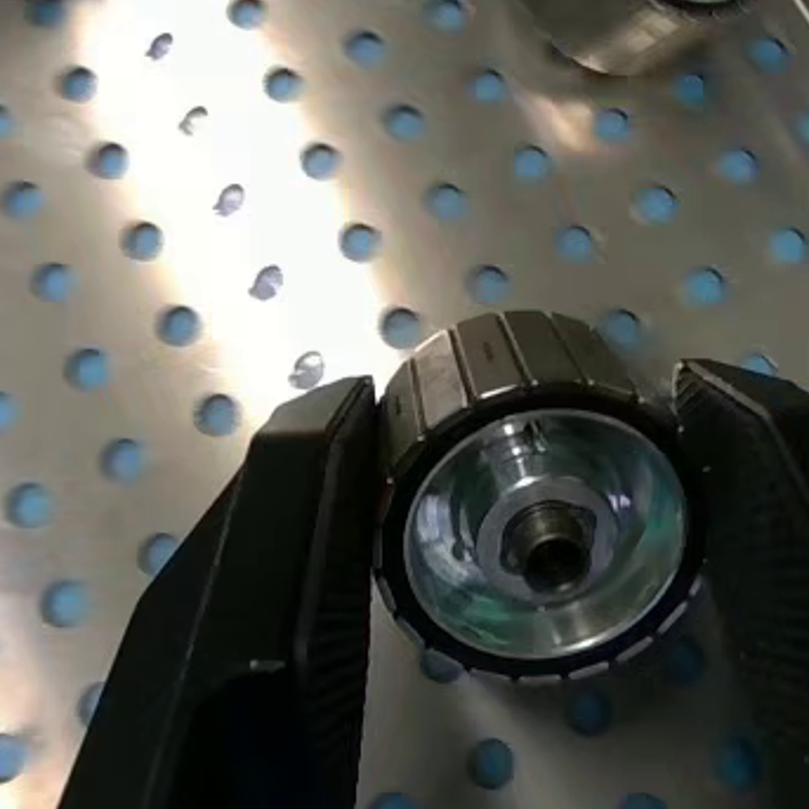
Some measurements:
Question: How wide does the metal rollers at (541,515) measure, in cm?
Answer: 3.3 centimetres

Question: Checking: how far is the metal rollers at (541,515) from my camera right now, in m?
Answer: 0.097 metres

